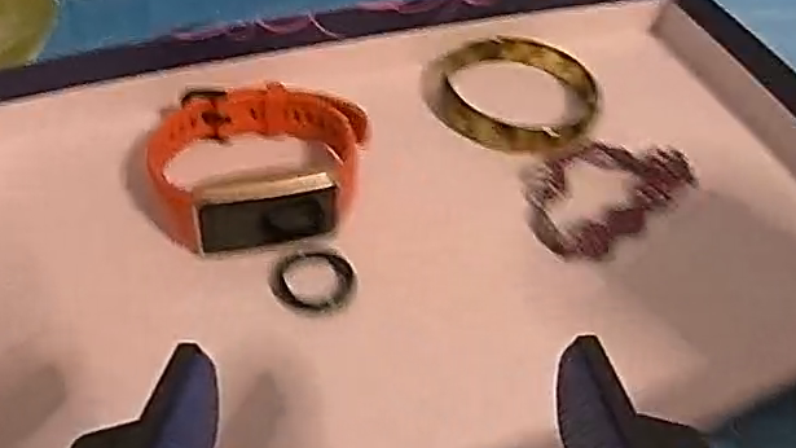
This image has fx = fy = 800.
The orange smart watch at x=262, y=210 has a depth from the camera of 22.2 cm.
